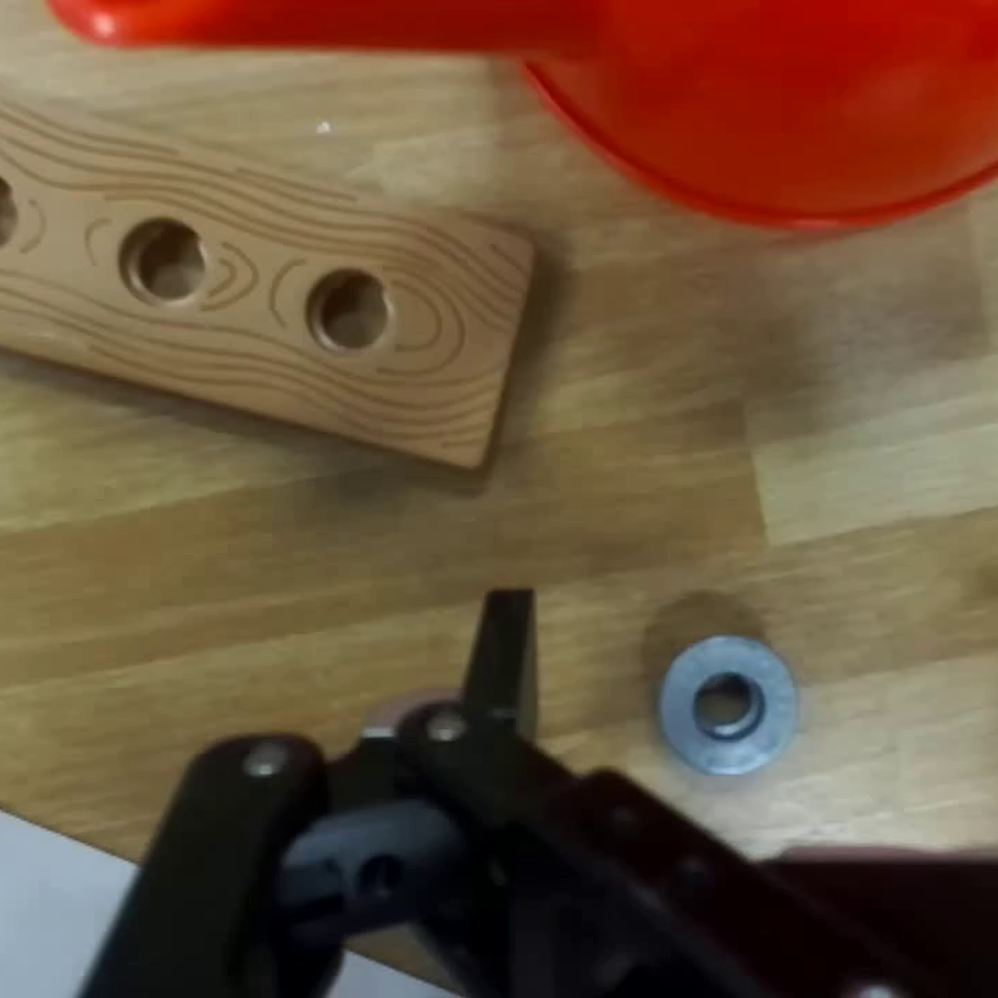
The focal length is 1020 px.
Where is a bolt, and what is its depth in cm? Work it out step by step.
Position in the image: (728, 758)
Opposite edges: (657, 705), (797, 705)
Span in the image = 797 - 657 = 140 px
Actual span ≈ 2.3 cm
Depth = focal length × actual span / span in the image = 1020 × 2.3 / 140 = 16.8 cm
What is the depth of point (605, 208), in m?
0.171
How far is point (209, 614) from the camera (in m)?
0.172
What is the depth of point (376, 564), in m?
0.173
